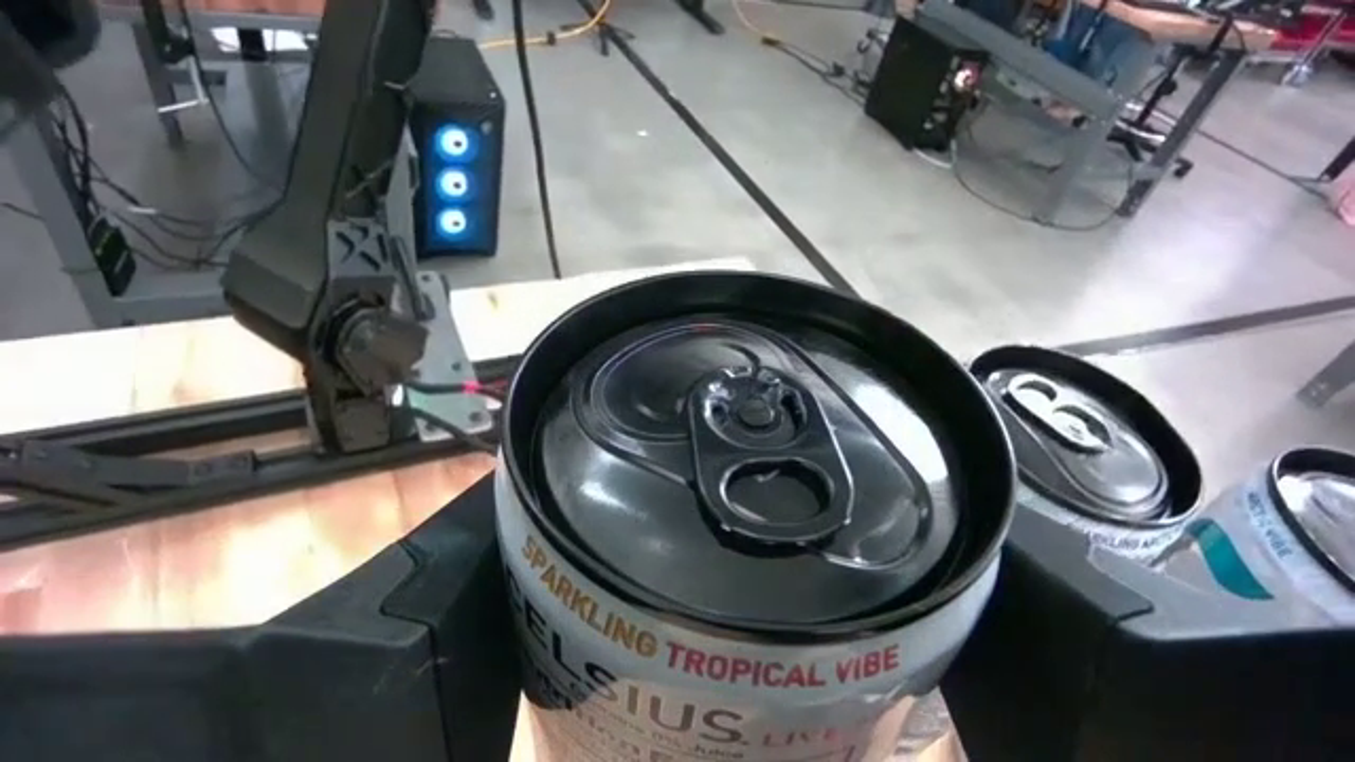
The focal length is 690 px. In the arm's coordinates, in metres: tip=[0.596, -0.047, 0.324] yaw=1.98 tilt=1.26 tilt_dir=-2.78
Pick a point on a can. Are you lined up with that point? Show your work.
Can: at (754, 477)
Going straight down, the gripper lands at: (739, 490)
Offset right in the image ≈ -0.005 m (as if seen from straight overhead; perspective puts the point's pixel right of the landing spot)
Offset up in the image ≈ -0.024 m
Image right, in the arm's axes = (cos(yaw), sin(yaw)) = (cos(1.98), sin(1.98)) = (-0.398, 0.917)
Image up, in the arm's axes = (-sin(yaw), cos(yaw)) = (-0.917, -0.398)
Move = offset right × image right + offset up × image up = -0.005 × (-0.398, 0.917) + (-0.024) × (-0.917, -0.398) = (0.024, 0.005) m
Goal = tip + move = (0.596, -0.047) + (0.024, 0.005) = (0.620, -0.042) m
Distance to move = √(0.024² + 0.005²) = 0.025 m
Lined up (within 0.02 m)? 0.025 ≥ 0.02, so no
